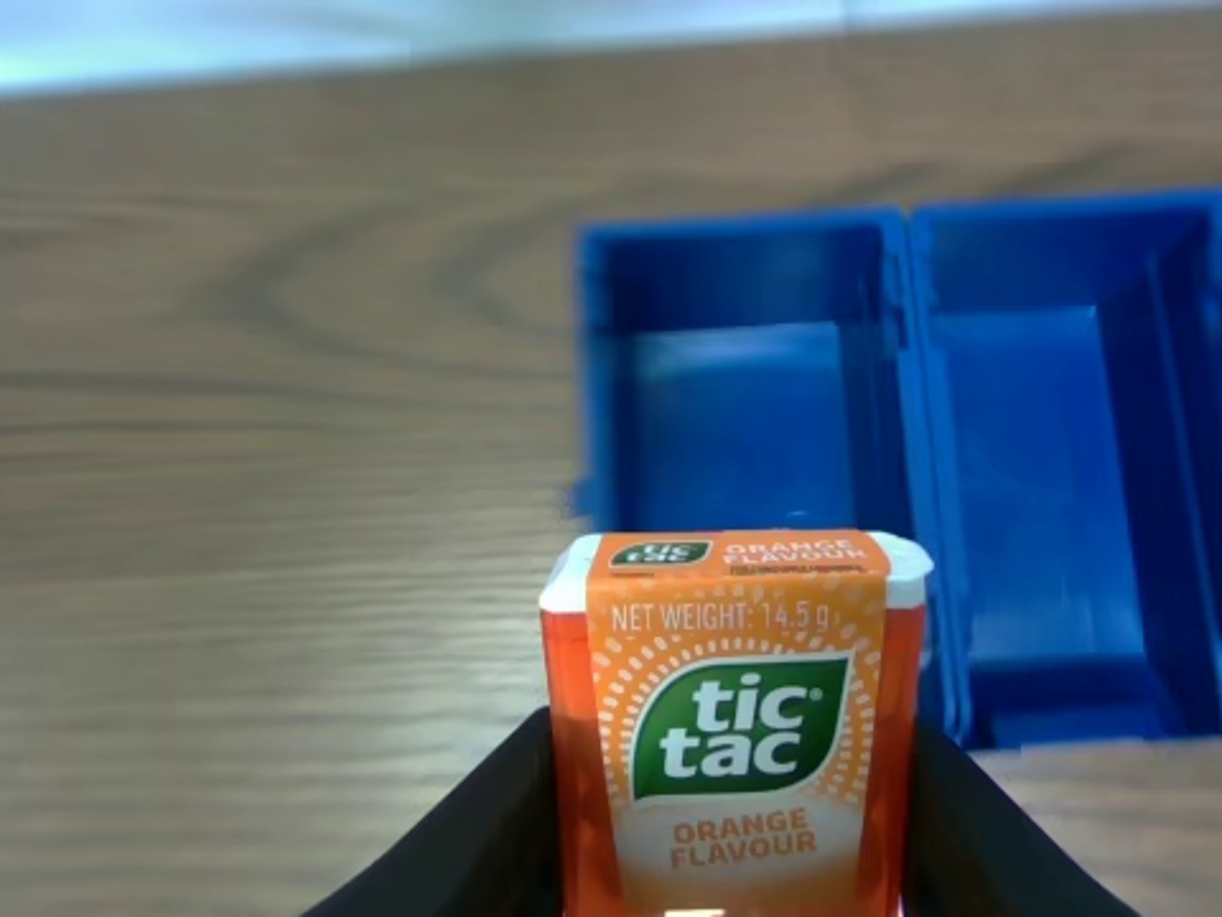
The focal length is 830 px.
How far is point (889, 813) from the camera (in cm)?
7.4
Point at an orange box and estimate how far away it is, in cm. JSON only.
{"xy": [731, 638], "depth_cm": 7.8}
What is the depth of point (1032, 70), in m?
0.347
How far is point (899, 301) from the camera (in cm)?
24.3
